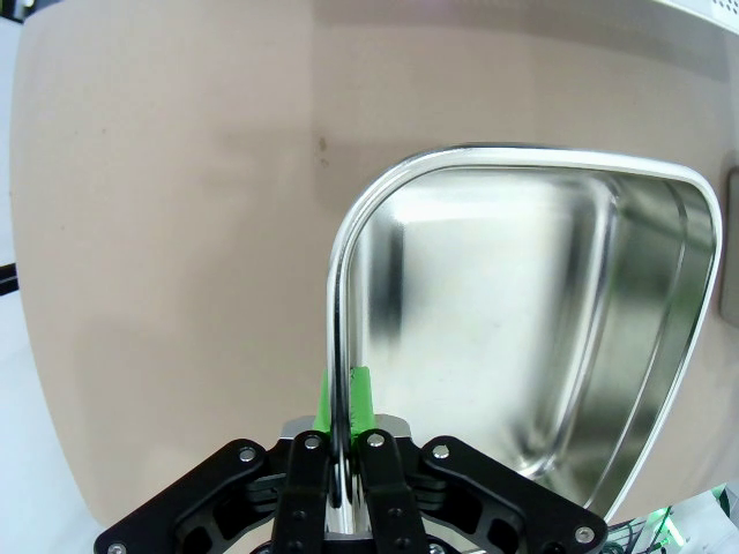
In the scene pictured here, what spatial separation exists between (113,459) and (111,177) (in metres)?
0.294

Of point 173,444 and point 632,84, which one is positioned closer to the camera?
point 632,84

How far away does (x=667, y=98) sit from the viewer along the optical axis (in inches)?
11.33

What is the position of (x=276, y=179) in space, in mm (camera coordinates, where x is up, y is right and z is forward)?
(78, -70, 305)

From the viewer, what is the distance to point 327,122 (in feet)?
0.969

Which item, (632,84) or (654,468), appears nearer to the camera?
(632,84)

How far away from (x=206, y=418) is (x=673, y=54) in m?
0.559

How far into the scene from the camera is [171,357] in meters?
0.338

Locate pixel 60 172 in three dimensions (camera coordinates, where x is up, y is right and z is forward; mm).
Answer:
(99, -277, 295)

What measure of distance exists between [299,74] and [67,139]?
0.714ft

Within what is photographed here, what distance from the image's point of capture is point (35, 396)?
693 millimetres

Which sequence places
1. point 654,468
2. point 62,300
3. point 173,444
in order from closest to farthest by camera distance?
point 62,300 → point 173,444 → point 654,468

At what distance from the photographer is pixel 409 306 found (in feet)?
0.968

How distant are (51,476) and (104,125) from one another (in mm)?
844

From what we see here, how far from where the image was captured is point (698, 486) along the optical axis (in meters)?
0.403

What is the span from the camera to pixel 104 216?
0.307 m

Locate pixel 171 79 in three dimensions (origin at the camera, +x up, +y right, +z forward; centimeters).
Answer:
(16.3, -15.8, 28.2)

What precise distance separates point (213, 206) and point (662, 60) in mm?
419

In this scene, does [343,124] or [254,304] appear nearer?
[343,124]

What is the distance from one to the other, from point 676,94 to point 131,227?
502mm

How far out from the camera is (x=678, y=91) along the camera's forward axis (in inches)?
11.24

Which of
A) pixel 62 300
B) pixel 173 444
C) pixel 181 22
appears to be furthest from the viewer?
pixel 173 444

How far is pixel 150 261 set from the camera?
31.7cm
